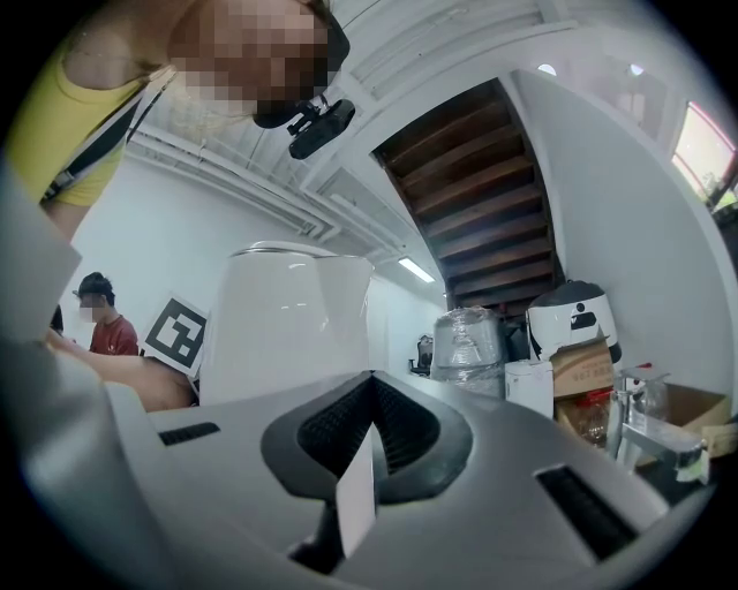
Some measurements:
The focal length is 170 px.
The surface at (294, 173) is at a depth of 1.700m.
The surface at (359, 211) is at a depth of 1.949m.
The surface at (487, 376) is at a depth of 0.974m.
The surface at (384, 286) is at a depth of 3.420m.
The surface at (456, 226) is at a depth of 1.583m.
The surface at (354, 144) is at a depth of 1.234m.
